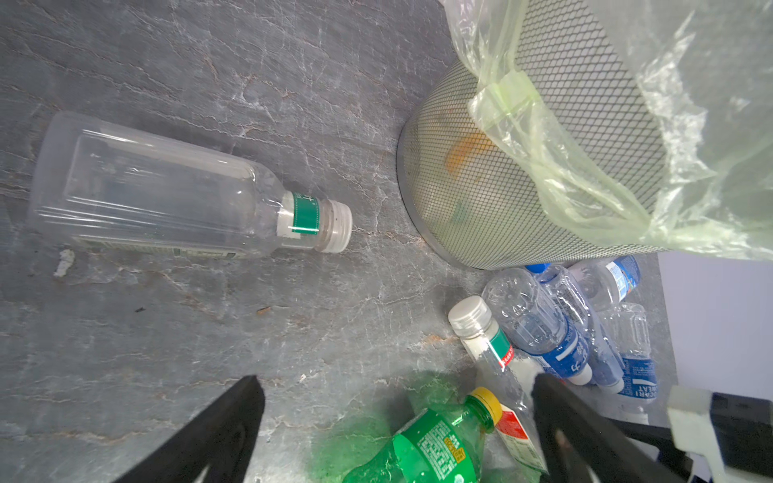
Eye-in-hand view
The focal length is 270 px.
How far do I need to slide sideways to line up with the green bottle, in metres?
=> 0.032 to the right
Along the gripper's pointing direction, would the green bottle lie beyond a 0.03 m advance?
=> Yes
